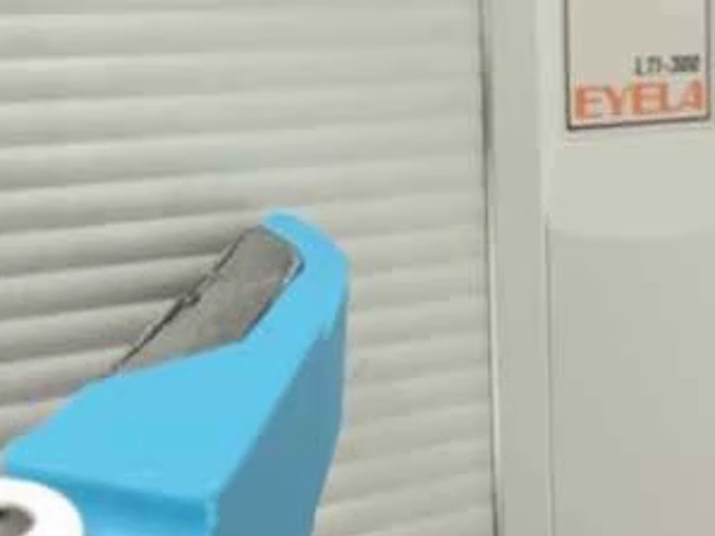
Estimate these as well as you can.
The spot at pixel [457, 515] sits 5.8 inches from the camera.
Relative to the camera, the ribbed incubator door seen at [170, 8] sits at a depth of 4.7 inches.
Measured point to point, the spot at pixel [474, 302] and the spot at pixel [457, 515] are 1.1 inches apart.
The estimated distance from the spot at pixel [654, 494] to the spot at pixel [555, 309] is 1.2 inches.
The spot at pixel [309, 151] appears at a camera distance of 5.1 inches.
